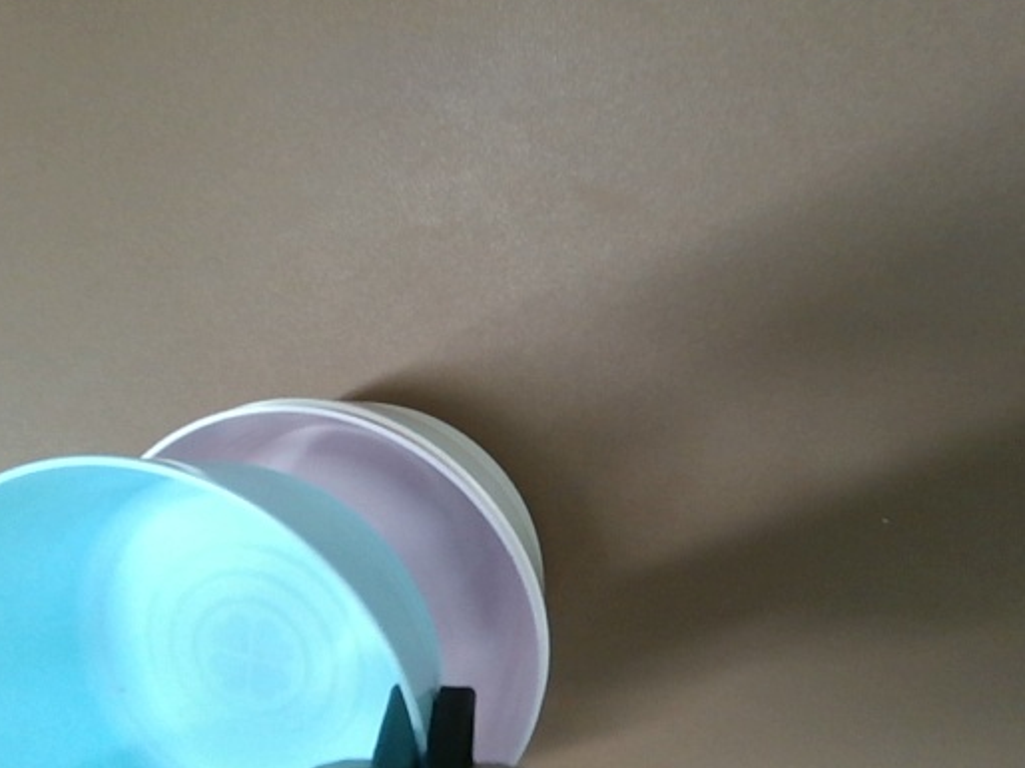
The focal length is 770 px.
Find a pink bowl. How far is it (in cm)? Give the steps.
Position in the image: (443, 549)
Opposite edges: (259, 403), (549, 665)
Size in pixels = sqrt((549 - 259)^2 + (665 - 403)^2) = 391 px
Real size ≈ 11.1 cm
Depth = focal length * real size / size in pixels = 770 * 11.1 / 391 = 21.9 cm
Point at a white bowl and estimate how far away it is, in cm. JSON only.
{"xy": [493, 479], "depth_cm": 21.4}
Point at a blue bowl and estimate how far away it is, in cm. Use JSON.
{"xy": [124, 669], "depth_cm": 18.9}
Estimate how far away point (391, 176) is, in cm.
21.1
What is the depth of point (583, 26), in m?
0.188
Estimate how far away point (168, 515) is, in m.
0.179
